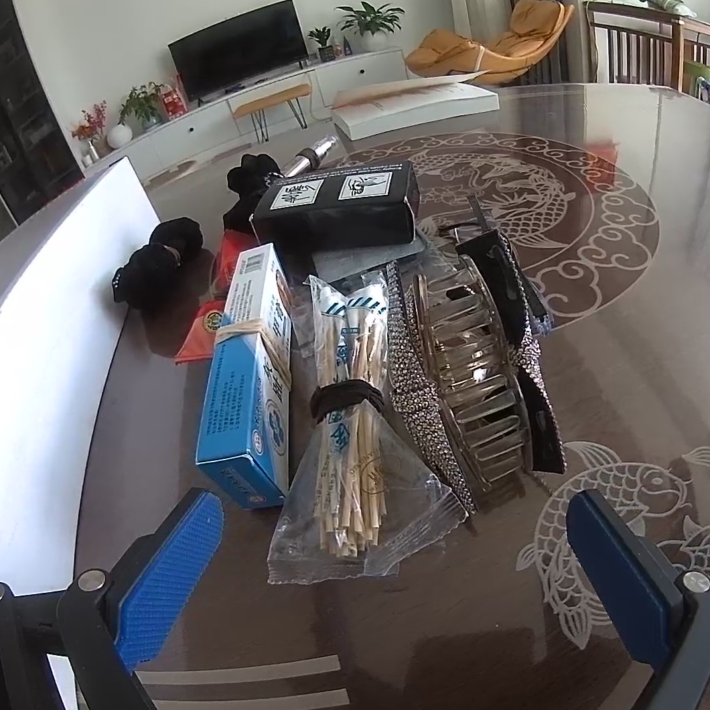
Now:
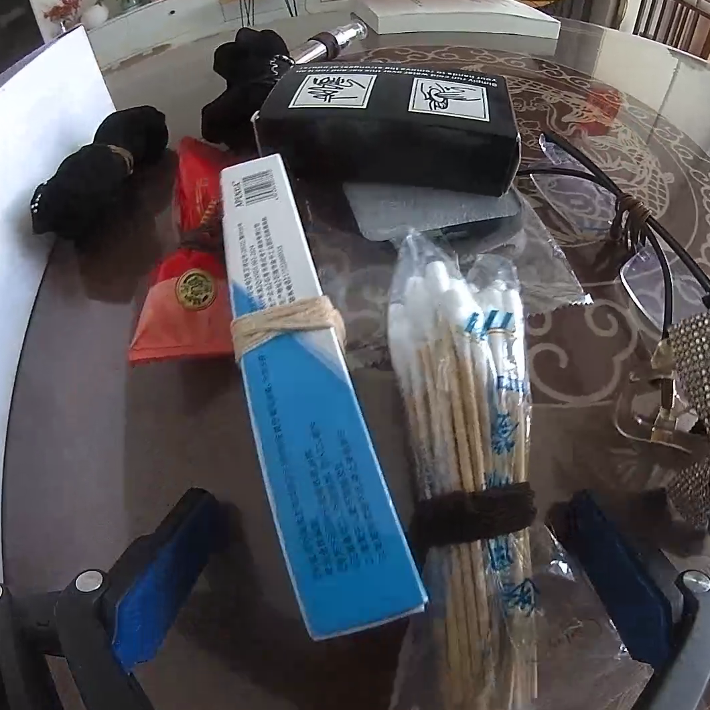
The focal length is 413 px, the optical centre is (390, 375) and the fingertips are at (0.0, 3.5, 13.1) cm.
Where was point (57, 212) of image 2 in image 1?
[131, 288]
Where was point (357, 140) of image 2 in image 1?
[310, 224]
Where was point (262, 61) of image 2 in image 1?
[261, 179]
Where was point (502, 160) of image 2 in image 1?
[403, 217]
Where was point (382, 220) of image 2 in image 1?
[334, 271]
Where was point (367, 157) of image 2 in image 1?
[321, 234]
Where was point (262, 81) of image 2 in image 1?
[260, 192]
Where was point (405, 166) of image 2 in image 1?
[346, 235]
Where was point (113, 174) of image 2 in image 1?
[167, 264]
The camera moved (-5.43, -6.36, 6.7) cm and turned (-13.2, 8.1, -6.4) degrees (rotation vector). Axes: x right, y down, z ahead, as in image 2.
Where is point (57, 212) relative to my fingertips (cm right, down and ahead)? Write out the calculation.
Match in image 1: (131, 288)
Lens distortion: too large to triangulate
Depth by eye ~ 13.8 cm
Right of the camera ~ -15.9 cm
Down from the camera ~ -7.8 cm
From the fingertips = (right, down, depth) - fingertips = (-15.9, -7.8, 13.8) - (0.0, 3.5, 13.1) = (-15.9, -11.3, 0.7) cm
Between the fingers? no
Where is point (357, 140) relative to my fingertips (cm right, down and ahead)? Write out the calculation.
Match in image 1: (310, 224)
Lens distortion: significant, but it mostly cancels in the depth
Corrected for the turn = (310, 224) rotated by (13.2, -8.1, 6.4) degrees = (259, 82)
Shift in x = 259 - 357 = -98 px
Pixels from centre = 259 - 390 = -131 px
Depth = (focal length * move right - pixels from centre * move ahead) / shift = (413 * (-5.43) - (-131) * 6.7) / (-98) = (-2242.59 - (-877.7)) / (-98) = -1364.89 / (-98) = 13.9 cm
Right of the camera ~ -1.3 cm
Down from the camera ~ -9.0 cm
From the fingertips = (right, down, depth) - fingertips = (-1.3, -9.0, 13.9) - (0.0, 3.5, 13.1) = (-1.3, -12.5, 0.8) cm
Between the fingers? no
